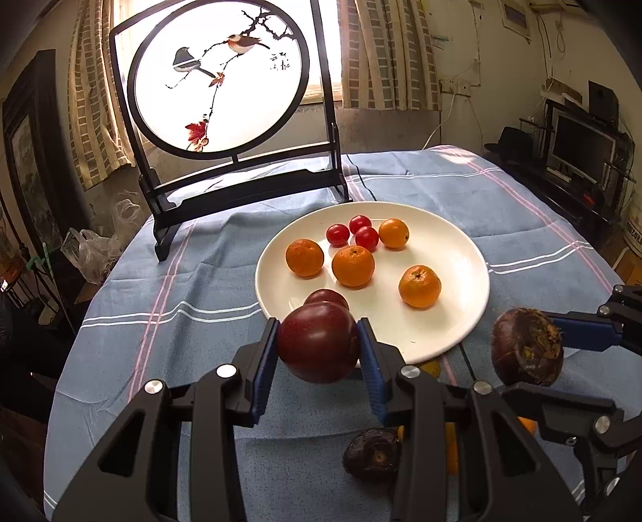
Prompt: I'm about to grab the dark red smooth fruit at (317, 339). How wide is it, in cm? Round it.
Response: It's about 3 cm across.

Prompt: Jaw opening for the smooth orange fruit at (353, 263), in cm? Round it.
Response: I'd say 5 cm.

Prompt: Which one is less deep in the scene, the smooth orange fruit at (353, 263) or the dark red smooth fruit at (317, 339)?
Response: That would be the dark red smooth fruit.

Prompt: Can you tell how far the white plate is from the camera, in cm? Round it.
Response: Roughly 21 cm from the viewpoint.

